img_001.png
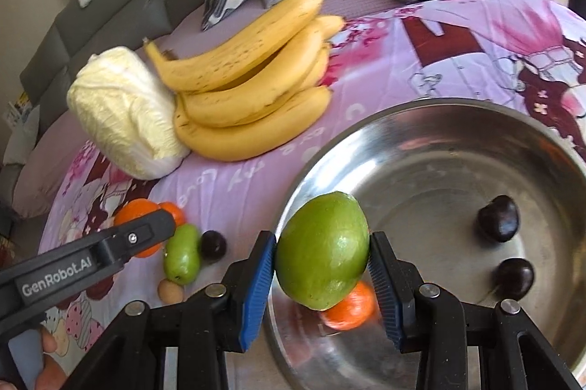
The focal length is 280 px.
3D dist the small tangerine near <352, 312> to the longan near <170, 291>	167 mm
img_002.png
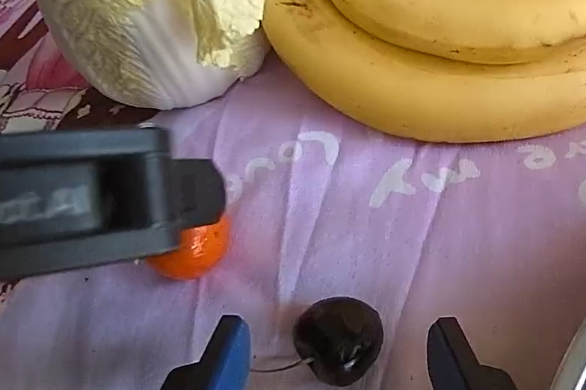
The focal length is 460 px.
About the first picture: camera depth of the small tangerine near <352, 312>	142 mm
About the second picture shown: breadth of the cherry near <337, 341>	27 mm
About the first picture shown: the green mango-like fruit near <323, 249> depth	103 mm
